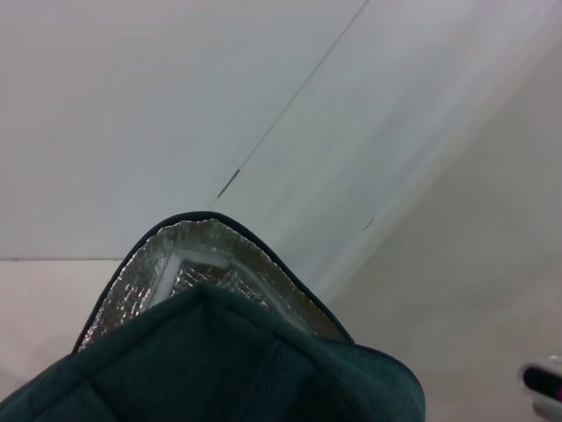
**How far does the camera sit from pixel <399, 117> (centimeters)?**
93.1 cm

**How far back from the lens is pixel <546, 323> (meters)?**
1.487 m

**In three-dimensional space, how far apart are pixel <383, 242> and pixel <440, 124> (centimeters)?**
55.1 cm

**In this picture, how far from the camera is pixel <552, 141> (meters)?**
1.515 m

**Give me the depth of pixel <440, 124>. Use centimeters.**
117.0 cm

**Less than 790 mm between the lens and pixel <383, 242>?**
No

